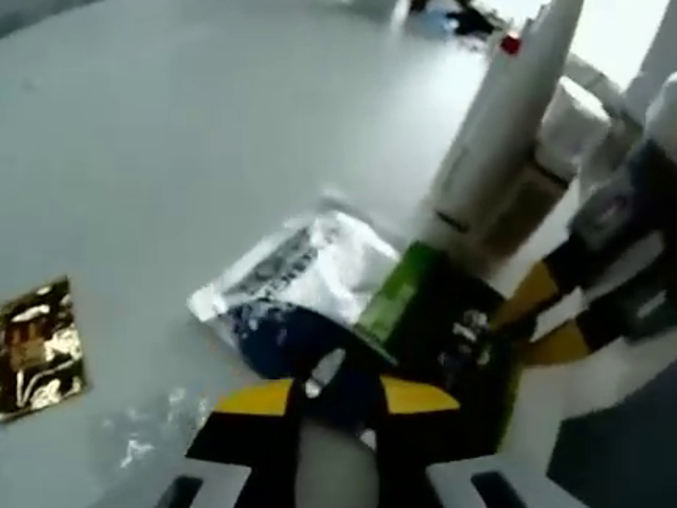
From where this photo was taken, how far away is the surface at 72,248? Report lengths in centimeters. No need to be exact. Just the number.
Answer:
14
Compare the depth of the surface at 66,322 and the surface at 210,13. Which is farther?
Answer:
surface at 210,13
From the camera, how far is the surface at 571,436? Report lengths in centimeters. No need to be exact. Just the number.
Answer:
14
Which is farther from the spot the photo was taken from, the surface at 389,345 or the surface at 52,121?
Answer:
surface at 52,121
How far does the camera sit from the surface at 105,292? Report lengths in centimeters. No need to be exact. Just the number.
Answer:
13
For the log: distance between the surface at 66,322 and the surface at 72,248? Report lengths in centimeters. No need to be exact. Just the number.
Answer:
5
